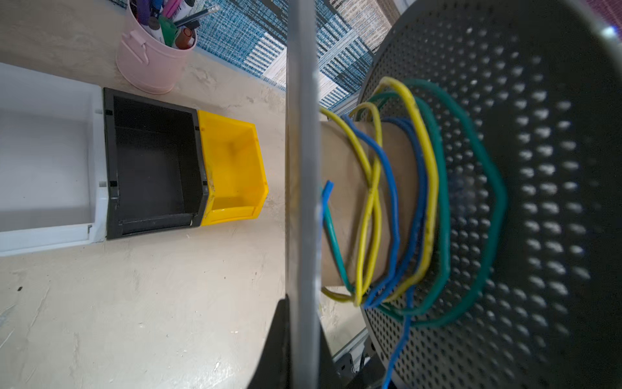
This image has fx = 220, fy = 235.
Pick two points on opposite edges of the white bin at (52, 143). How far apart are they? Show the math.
True size ~ 18.5 cm
Edge pixels: (54, 76), (54, 248)
Apparent size = 248 - 76 = 172 px
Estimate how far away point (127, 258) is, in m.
0.32
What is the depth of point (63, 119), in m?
0.30
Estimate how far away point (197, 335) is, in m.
0.35
